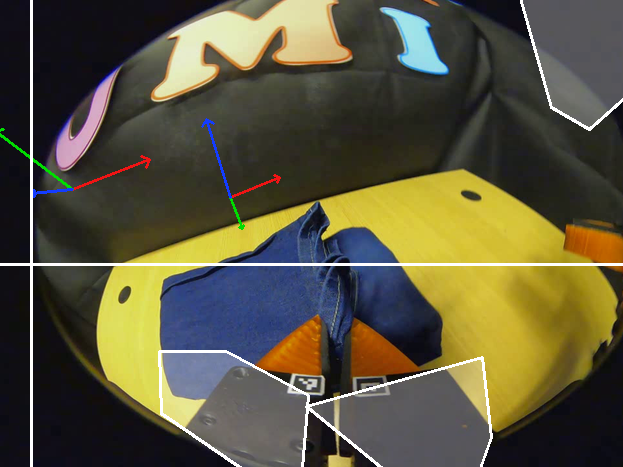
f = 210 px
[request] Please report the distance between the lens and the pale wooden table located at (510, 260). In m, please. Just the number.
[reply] 0.206
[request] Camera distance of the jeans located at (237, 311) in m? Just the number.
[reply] 0.212
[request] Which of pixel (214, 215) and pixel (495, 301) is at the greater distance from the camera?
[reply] pixel (214, 215)
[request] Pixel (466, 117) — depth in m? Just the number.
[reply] 0.301
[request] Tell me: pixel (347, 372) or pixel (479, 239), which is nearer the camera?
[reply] pixel (347, 372)
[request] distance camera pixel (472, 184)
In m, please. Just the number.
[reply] 0.372
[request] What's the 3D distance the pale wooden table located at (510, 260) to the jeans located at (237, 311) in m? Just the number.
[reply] 0.392
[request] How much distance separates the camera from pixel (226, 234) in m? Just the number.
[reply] 0.395
